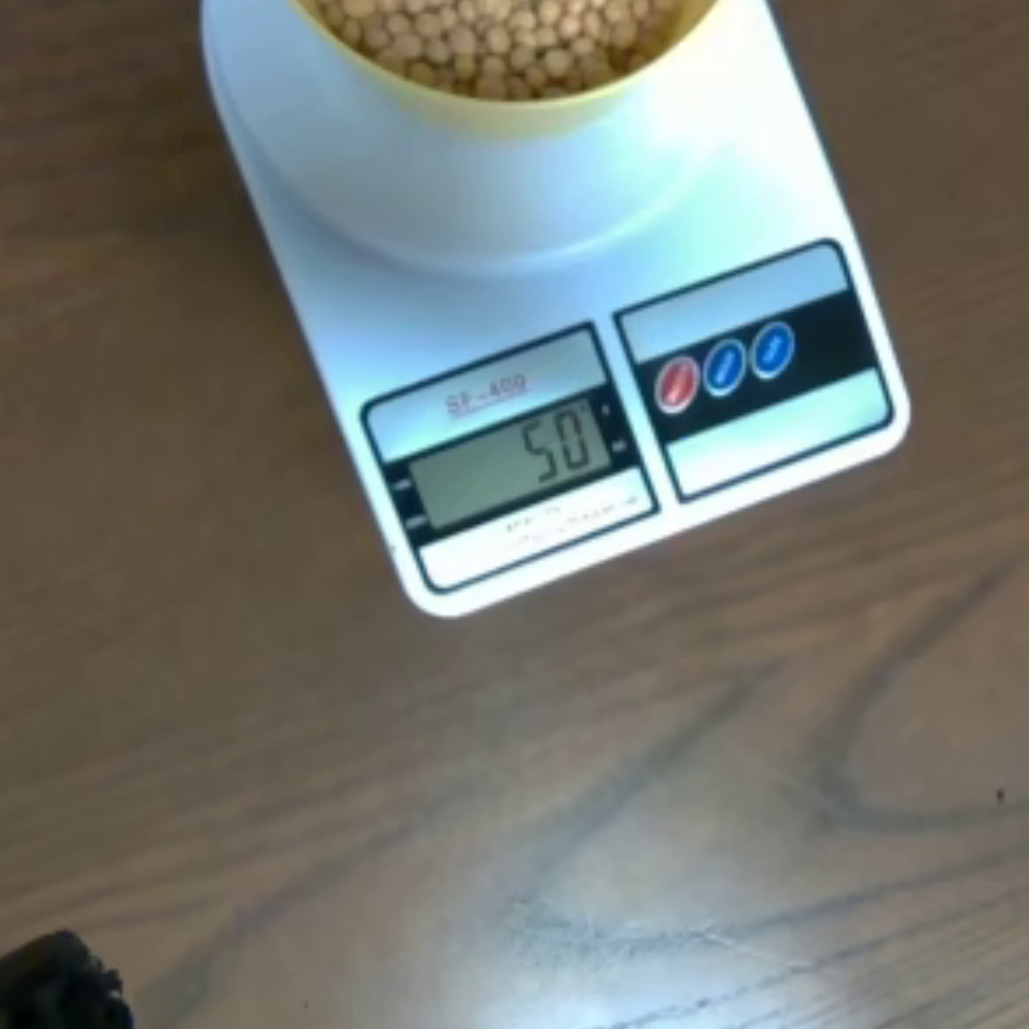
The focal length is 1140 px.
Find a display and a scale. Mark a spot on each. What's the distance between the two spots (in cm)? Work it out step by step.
Display: pixel (533, 456), depth ≈ 31.0 cm
Scale: pixel (579, 295), depth ≈ 30.8 cm
Difference across the image ≈ 4.5 cm
Depth difference = 31.0 - 30.8 = 0.2 cm
Distance = √(difference across the image² + depth difference²) = √(4.5² + 0.2²) = 4.5 cm
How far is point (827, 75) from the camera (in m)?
0.340
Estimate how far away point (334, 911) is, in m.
0.319
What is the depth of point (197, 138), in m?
0.320
